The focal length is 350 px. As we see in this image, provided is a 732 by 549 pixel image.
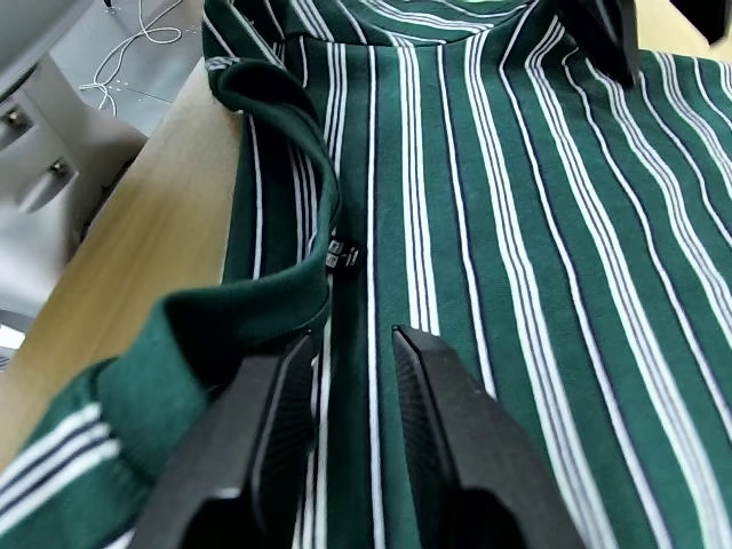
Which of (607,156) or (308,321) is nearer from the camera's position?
(308,321)

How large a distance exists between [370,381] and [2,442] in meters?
0.13

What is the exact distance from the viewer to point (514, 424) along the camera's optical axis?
63 mm

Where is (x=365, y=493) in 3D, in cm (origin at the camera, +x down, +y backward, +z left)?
(6.4, -11.3, 0.0)

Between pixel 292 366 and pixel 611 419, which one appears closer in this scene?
pixel 292 366

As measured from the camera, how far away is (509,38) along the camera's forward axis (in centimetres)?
21.2

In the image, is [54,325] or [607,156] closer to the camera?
[54,325]

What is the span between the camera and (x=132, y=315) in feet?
0.46

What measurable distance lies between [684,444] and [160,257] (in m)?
0.21

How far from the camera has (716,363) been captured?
12.8cm

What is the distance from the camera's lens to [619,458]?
0.382 feet

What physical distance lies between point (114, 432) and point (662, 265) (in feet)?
0.67

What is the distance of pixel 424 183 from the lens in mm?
169

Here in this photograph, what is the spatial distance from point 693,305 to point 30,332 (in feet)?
0.87

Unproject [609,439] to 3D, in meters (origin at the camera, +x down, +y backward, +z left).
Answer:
(0.049, -0.119, -0.084)

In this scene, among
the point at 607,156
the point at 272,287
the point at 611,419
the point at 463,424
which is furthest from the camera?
the point at 607,156

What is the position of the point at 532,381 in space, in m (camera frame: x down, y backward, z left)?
(0.031, -0.128, -0.062)

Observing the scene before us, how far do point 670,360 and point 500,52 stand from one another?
0.20 m

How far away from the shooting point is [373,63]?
211 millimetres

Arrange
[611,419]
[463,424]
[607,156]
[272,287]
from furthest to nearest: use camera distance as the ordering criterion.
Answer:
[607,156], [611,419], [272,287], [463,424]

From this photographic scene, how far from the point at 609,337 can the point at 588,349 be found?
1.0 cm

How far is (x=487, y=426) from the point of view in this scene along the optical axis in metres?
0.06

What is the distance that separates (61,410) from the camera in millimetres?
84
